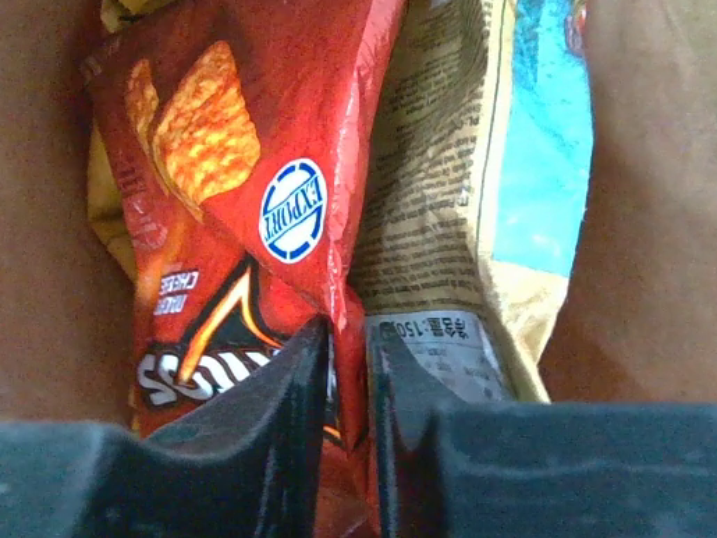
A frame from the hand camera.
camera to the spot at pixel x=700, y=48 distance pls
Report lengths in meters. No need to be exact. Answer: 0.17 meters
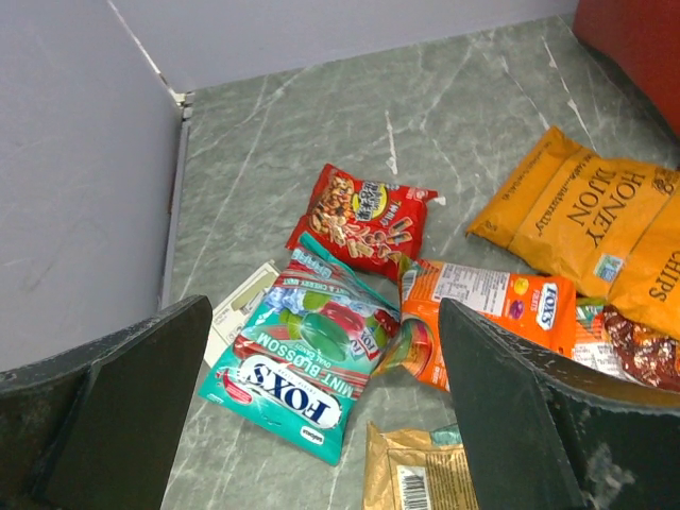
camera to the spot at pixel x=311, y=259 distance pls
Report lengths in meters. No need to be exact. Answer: 0.39 meters
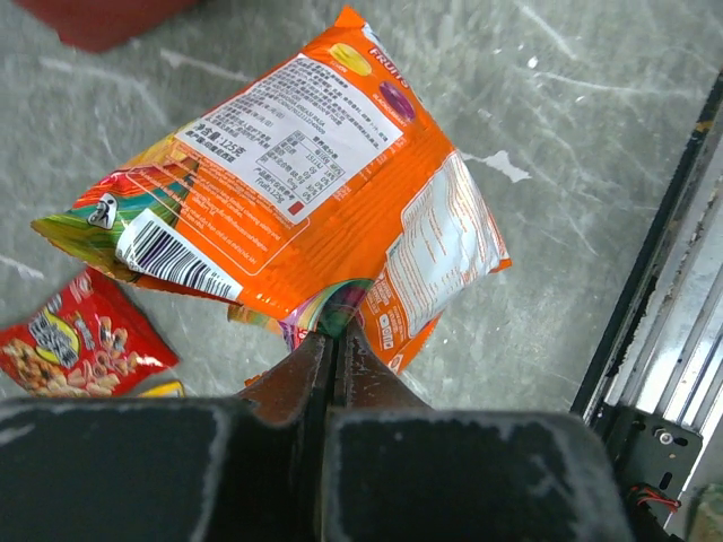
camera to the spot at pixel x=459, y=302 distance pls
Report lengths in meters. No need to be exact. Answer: 0.37 meters
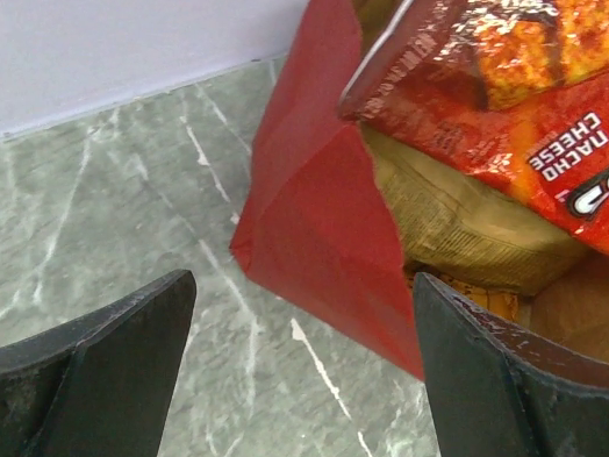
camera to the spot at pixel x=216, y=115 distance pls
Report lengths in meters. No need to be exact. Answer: 0.48 meters
